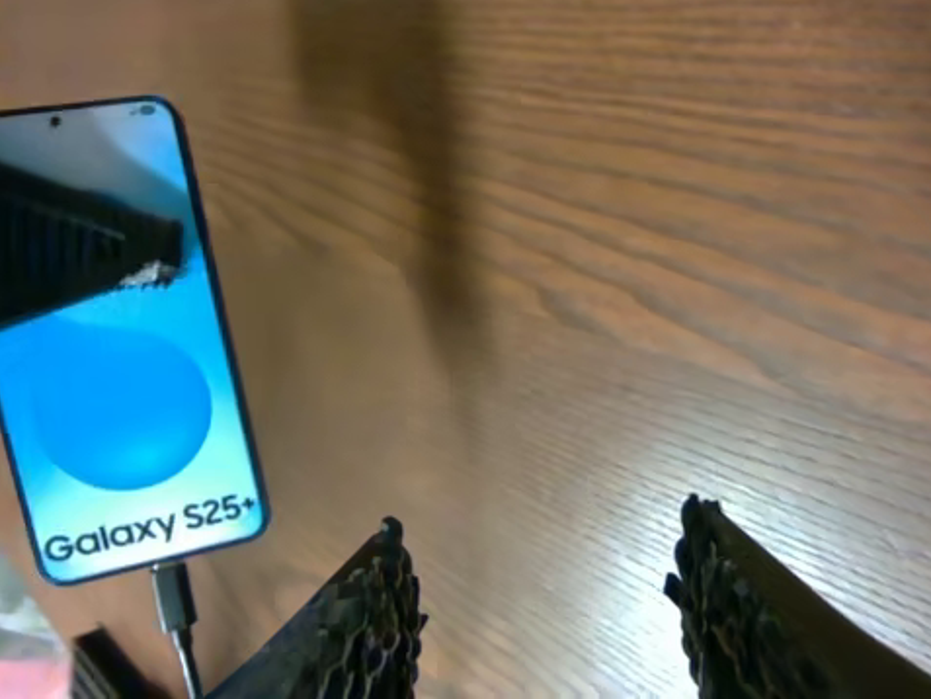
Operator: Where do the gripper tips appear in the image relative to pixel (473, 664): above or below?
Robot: The gripper tips appear above pixel (473, 664) in the image.
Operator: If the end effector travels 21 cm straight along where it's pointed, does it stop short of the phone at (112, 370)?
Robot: no
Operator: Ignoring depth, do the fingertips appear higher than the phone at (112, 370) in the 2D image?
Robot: No.
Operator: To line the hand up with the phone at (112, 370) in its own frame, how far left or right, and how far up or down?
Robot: It's 5.4 in left and 0.9 in down.
